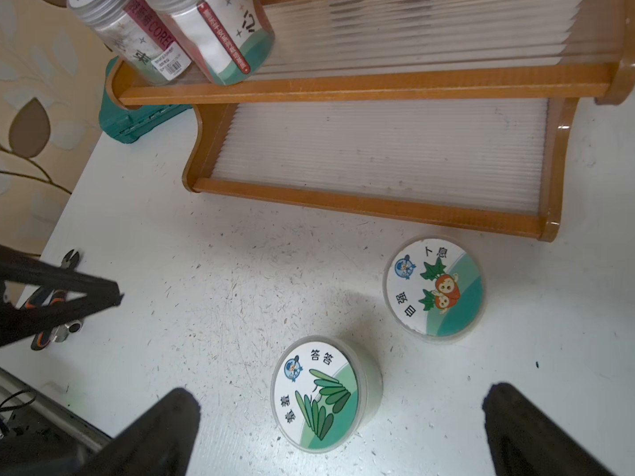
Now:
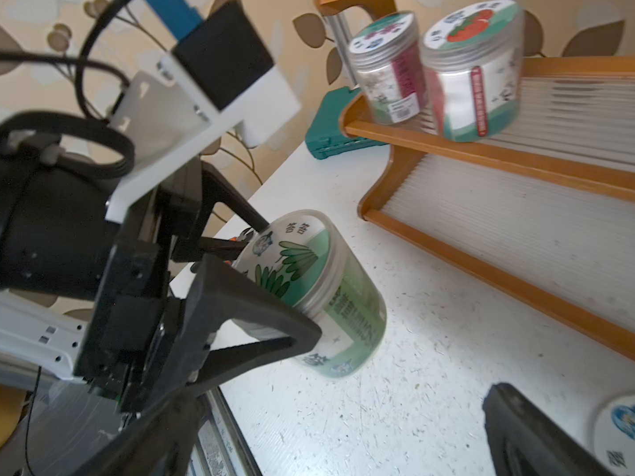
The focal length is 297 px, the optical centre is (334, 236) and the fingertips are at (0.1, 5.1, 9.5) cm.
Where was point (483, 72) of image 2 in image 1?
[211, 6]
